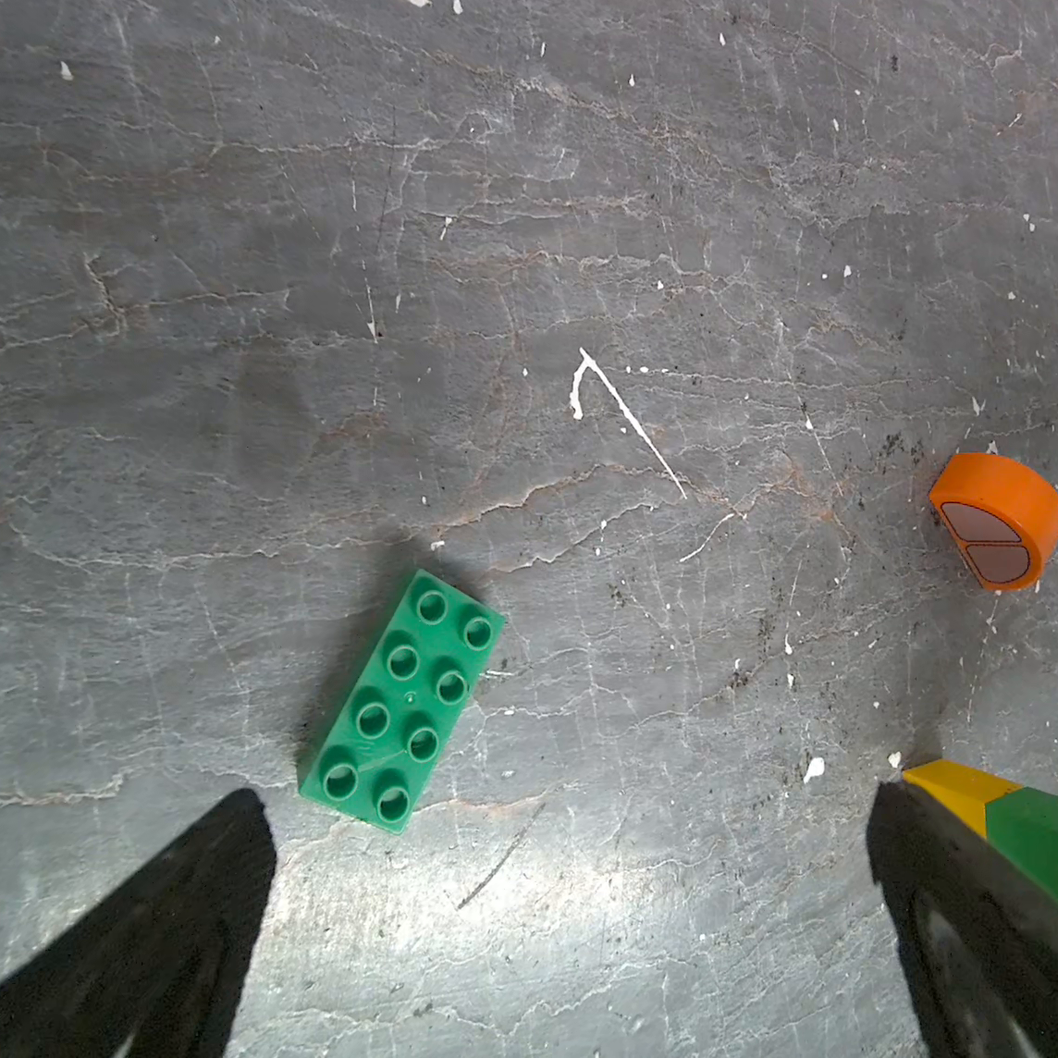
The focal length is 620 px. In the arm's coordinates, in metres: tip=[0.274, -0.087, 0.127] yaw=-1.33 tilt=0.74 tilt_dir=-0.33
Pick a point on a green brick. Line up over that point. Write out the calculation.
Green brick: at (365, 774)
Going straight down, the gripper lands at: (430, 709)
Offset right in the image ≈ -0.018 m
Offset up in the image ≈ -0.014 m
Image right, in the arm's axes = (cos(yaw), sin(yaw)) = (cos(-1.33), sin(-1.33)) = (0.238, -0.971)
Image up, in the arm's axes = (-sin(yaw), cos(yaw)) = (0.971, 0.238)
Move = offset right * image right + offset up * image up = -0.018 * (0.238, -0.971) + (-0.014) * (0.971, 0.238) = (-0.018, 0.014) m
Target = tip + move = (0.274, -0.087) + (-0.018, 0.014) = (0.256, -0.073) m
Distance to move = sqrt((-0.018)^2 + 0.014^2) = 0.023 m
Lined up already (within 0.02 m)? 0.023 >= 0.02, so no
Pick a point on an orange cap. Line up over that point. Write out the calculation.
Orange cap: at (1000, 509)
Going straight down, the gripper lands at: (430, 709)
Offset right in the image ≈ 0.265 m
Offset up in the image ≈ 0.063 m
Image right, in the arm's axes = (cos(yaw), sin(yaw)) = (cos(-1.33), sin(-1.33)) = (0.238, -0.971)
Image up, in the arm's axes = (-sin(yaw), cos(yaw)) = (0.971, 0.238)
Move = offset right * image right + offset up * image up = 0.265 * (0.238, -0.971) + 0.063 * (0.971, 0.238) = (0.124, -0.242) m
Target = tip + move = (0.274, -0.087) + (0.124, -0.242) = (0.398, -0.329) m
Distance to move = sqrt(0.124^2 + (-0.242)^2) = 0.272 m
Lined up already (within 0.02 m)? 0.272 >= 0.02, so no
